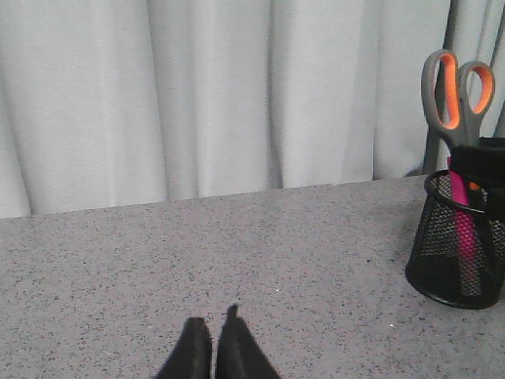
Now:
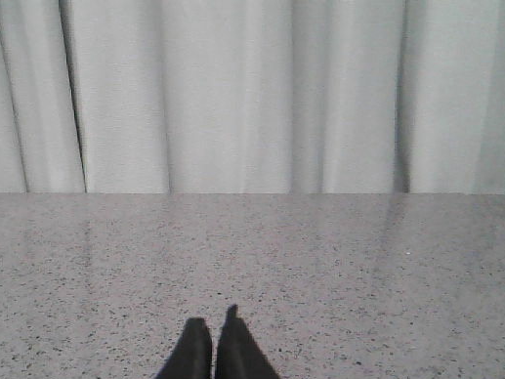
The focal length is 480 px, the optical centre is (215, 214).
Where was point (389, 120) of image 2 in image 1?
[260, 117]
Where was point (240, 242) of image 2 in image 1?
[109, 293]
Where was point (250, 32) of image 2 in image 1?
[100, 37]
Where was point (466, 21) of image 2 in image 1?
[332, 15]
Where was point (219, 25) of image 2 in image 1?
[63, 22]
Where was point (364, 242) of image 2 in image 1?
[237, 276]
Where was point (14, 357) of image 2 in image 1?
out of view
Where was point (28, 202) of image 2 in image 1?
out of view
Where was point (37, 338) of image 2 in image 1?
out of view
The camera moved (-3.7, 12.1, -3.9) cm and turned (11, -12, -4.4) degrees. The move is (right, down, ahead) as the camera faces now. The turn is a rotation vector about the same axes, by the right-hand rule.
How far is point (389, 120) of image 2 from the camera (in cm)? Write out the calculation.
In image 1: (260, 117)
Lens distortion: small
With the camera's turn undone = (260, 117) rotated by (-11, 12, 4.4) degrees = (367, 216)
Parallax in y = 216 − 120 = 96 px
Pixels from centre = 216 − 214 = 2 px
Depth = (focal length × move down − pixels from centre × move ahead) / parallax = (480 × 12.1 − 2 × (-3.9)) / 96 = (5808 − (-7.8)) / 96 = 5815.8 / 96 = 60.6 cm
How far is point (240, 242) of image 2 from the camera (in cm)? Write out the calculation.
In image 1: (109, 293)
Lens distortion: small
With the camera's turn undone = (109, 293) rotated by (-11, 12, 4.4) degrees = (199, 384)
Parallax in y = 384 − 242 = 142 px
Pixels from centre = 384 − 214 = 170 px
Depth = (focal length × move down − pixels from centre × move ahead) / parallax = (480 × 12.1 − 170 × (-3.9)) / 142 = (5808 − (-663)) / 142 = 6471 / 142 = 45.6 cm
